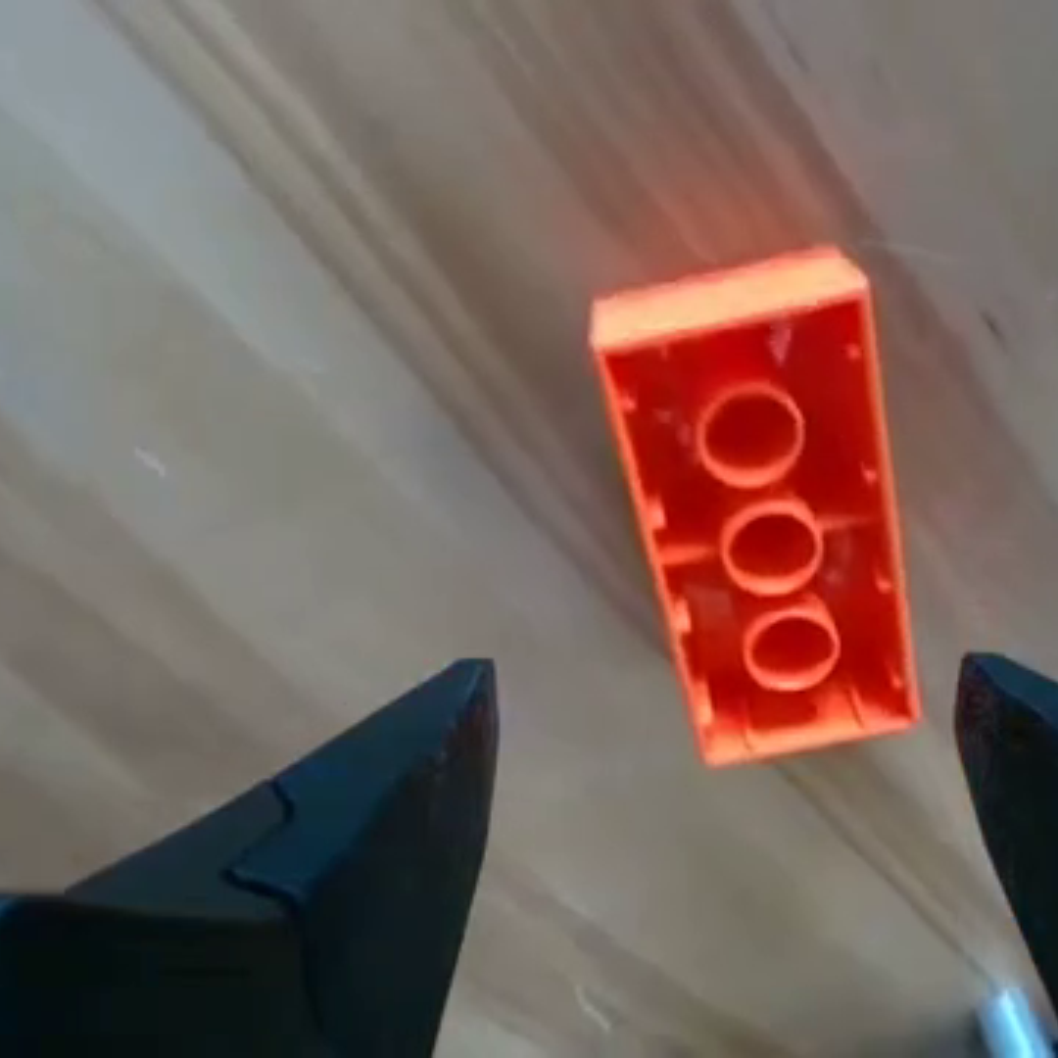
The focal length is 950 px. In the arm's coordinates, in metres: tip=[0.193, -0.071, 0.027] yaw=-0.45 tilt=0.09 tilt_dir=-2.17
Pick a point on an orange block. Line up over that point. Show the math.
Orange block: pixel (800, 677)
Where the gripper would land: (725, 596)
Offset right in the image ≈ 0.011 m
Offset up in the image ≈ -0.013 m
Image right, in the arm's axes = (cos(yaw), sin(yaw)) = (cos(-0.45), sin(-0.45)) = (0.900, -0.435)
Image up, in the arm's axes = (-sin(yaw), cos(yaw)) = (0.435, 0.900)
Move = offset right × image right + offset up × image up = 0.011 × (0.900, -0.435) + (-0.013) × (0.435, 0.900) = (0.004, -0.016) m
New position = tip + move = (0.193, -0.071) + (0.004, -0.016) = (0.197, -0.087) m
Distance to move = √(0.004² + (-0.016)²) = 0.016 m
Lined up already (within 0.02 m)? 0.016 < 0.02, so yes
